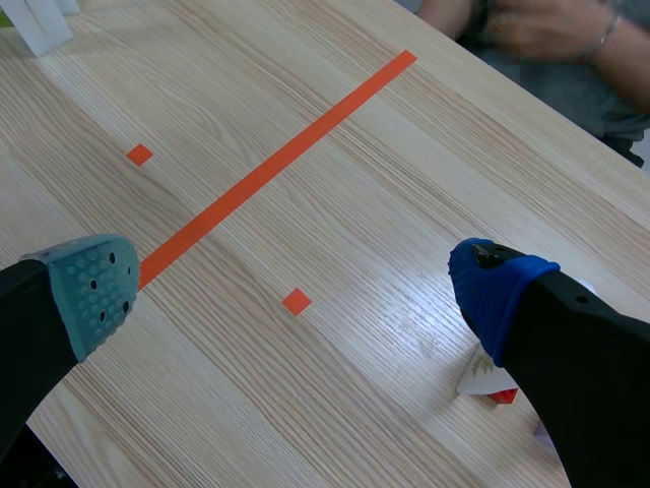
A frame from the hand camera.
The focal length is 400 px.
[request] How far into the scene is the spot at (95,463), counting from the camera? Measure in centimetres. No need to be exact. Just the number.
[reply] 29
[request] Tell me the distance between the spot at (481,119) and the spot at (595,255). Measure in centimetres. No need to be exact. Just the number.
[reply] 20
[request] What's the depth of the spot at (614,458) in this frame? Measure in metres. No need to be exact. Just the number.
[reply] 0.06
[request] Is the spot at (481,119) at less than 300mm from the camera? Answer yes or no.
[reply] No.
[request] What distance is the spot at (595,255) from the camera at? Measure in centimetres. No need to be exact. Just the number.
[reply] 43
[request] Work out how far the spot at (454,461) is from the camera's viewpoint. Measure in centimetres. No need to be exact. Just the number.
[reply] 33
